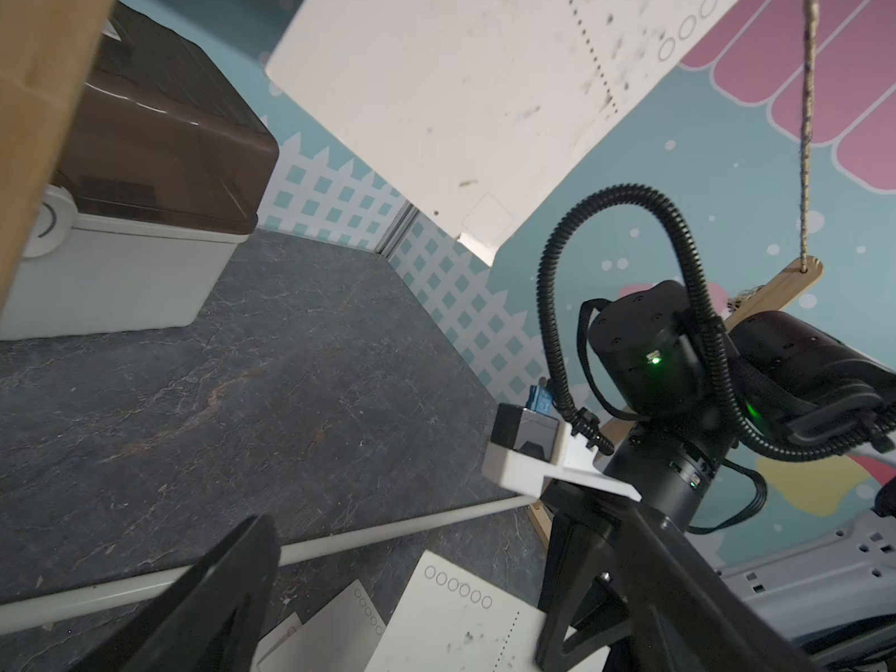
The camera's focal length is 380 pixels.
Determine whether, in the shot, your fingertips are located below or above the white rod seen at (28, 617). Above.
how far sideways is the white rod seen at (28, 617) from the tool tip 0.230 meters left.
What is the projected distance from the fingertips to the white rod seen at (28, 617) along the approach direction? 0.055 meters.
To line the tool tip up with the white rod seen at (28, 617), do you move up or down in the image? Down.
